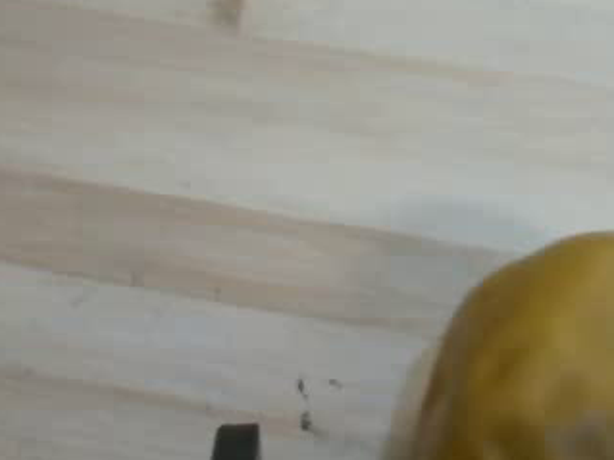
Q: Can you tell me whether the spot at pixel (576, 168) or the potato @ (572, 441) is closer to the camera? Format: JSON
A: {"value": "potato @ (572, 441)"}
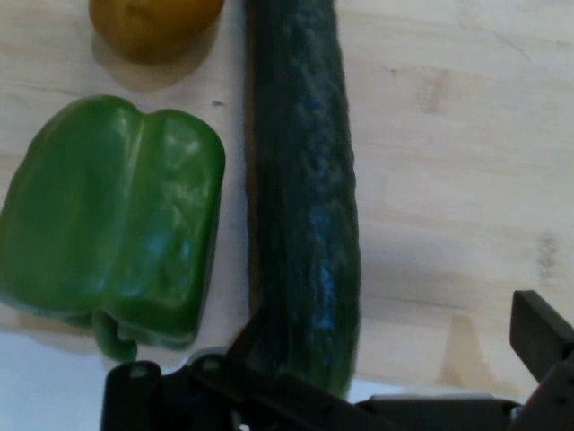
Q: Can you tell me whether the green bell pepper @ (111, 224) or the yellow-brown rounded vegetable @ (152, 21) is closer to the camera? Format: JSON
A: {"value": "green bell pepper"}
